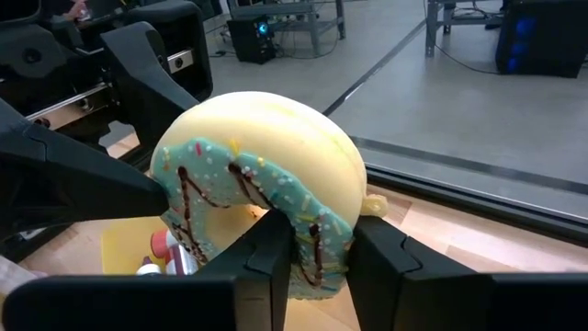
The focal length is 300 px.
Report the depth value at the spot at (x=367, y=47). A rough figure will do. It's about 343cm away.
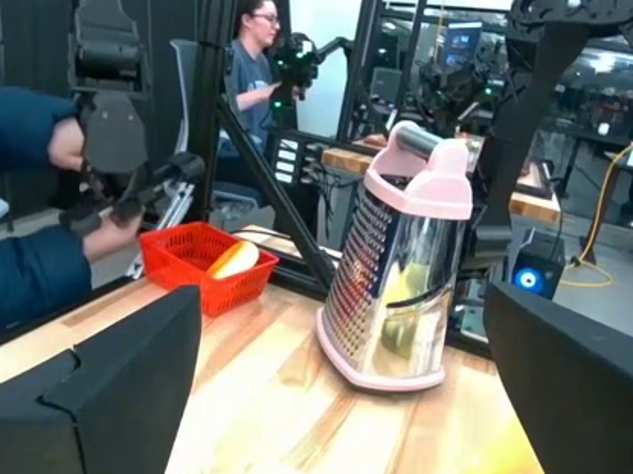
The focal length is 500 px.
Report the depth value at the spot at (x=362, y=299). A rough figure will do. It's about 49cm away.
